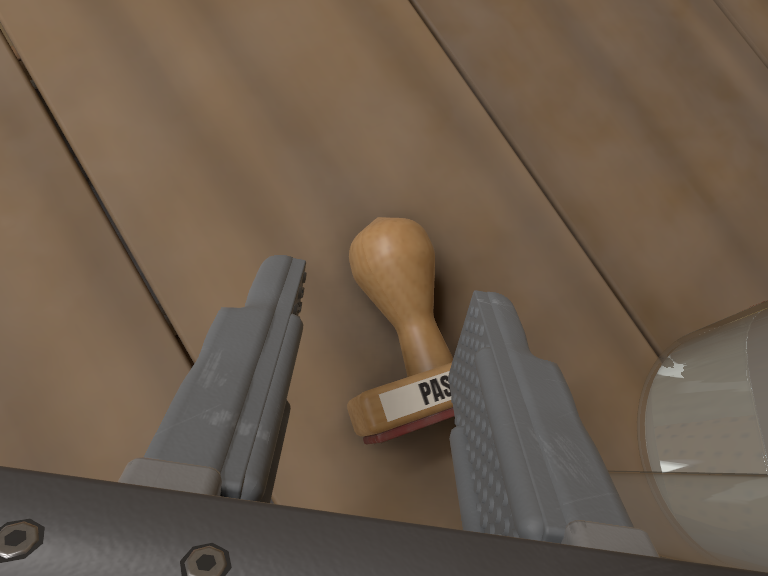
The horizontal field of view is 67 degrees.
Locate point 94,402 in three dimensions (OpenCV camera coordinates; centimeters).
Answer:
(-9.7, 3.9, 19.6)

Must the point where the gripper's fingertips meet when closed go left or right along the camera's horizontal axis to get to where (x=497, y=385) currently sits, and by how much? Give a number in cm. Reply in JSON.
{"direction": "right", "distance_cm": 2.3}

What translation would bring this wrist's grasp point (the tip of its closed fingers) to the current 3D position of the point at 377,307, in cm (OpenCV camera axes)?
(-0.2, -0.1, 7.4)

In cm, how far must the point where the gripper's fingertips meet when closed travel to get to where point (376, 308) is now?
7.4

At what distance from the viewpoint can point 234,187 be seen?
229 mm

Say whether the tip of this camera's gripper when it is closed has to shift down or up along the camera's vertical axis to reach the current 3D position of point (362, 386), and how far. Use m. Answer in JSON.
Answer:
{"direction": "down", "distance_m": 0.028}

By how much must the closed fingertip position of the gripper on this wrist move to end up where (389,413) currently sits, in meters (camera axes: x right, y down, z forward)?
(0.003, 0.031, 0.033)

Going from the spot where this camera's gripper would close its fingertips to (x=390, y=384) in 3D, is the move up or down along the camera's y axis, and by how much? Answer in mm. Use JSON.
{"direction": "down", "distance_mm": 23}

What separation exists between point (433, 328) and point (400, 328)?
0.012 meters

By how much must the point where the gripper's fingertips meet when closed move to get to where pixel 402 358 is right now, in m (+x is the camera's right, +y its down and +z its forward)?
(0.008, 0.018, 0.070)

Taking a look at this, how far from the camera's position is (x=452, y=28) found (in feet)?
0.905

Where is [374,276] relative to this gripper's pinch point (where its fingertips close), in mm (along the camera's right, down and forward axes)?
(-3, -13, 51)

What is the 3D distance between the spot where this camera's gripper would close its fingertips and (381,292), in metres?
0.053

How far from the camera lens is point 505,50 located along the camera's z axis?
0.915 ft

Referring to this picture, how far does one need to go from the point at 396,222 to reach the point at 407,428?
0.234 feet

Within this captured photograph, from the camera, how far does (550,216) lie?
0.843 ft

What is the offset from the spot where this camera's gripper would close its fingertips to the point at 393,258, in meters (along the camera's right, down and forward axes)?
(0.004, -0.019, 0.048)

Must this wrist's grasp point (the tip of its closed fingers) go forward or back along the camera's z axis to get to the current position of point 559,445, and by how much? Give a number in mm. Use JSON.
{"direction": "back", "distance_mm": 55}

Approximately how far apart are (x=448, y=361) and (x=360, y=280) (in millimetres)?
43

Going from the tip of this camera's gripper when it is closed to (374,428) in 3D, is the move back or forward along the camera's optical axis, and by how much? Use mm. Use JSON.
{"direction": "forward", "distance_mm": 31}
